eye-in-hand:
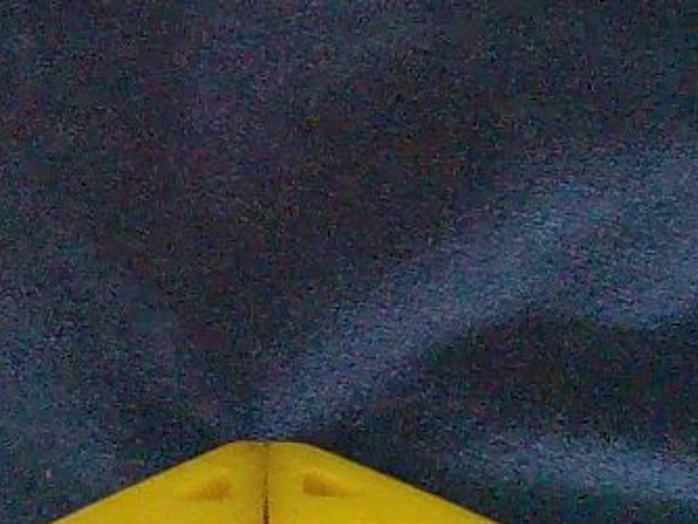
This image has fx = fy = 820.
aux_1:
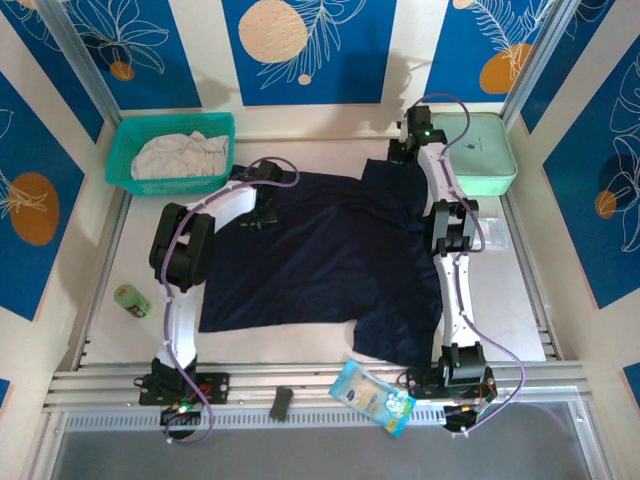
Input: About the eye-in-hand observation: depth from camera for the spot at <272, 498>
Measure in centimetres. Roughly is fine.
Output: 8
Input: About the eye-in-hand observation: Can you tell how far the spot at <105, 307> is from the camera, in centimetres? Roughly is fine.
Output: 10
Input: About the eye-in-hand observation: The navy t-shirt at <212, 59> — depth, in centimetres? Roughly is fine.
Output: 9
